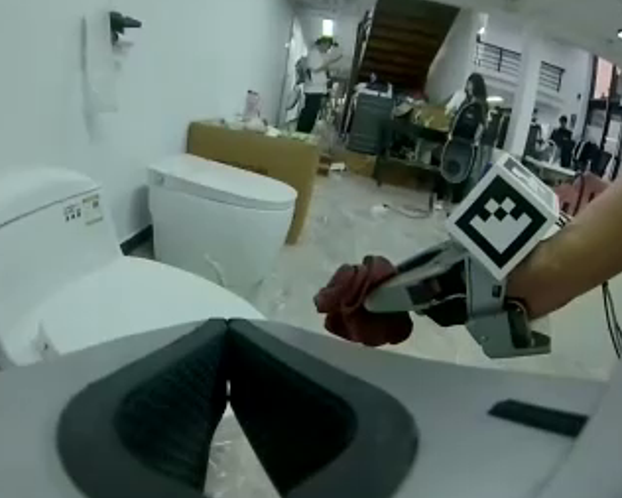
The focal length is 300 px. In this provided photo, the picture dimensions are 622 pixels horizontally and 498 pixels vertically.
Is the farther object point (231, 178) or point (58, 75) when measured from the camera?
point (231, 178)

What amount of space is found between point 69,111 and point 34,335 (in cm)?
75.2

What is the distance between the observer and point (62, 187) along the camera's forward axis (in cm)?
48.7

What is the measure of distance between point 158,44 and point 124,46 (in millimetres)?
258

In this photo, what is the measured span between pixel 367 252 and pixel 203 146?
52.25 inches

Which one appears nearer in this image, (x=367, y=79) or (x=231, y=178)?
(x=231, y=178)

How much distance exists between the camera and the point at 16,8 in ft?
1.160

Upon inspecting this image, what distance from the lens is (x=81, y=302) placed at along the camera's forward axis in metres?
0.474

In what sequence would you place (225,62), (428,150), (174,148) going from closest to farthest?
(174,148)
(225,62)
(428,150)

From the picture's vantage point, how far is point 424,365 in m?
0.089

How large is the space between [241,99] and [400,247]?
1924mm

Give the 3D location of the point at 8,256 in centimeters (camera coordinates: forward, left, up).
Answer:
(37.9, 54.2, -5.1)

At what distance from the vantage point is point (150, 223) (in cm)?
151.8

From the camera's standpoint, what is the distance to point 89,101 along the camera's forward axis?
0.774 m

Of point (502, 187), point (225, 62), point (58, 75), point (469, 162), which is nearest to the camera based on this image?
point (502, 187)

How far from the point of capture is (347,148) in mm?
4305

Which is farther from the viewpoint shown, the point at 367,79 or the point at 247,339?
the point at 367,79

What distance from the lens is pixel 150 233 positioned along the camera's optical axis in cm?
153.6

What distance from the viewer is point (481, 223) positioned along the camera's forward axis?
0.232m

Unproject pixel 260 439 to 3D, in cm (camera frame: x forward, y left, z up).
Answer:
(10.3, 1.4, -6.9)

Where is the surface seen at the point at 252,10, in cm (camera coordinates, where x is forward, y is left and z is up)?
(214.3, 42.1, 216.7)

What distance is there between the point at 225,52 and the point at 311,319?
191.8 centimetres

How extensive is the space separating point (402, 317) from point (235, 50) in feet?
8.132
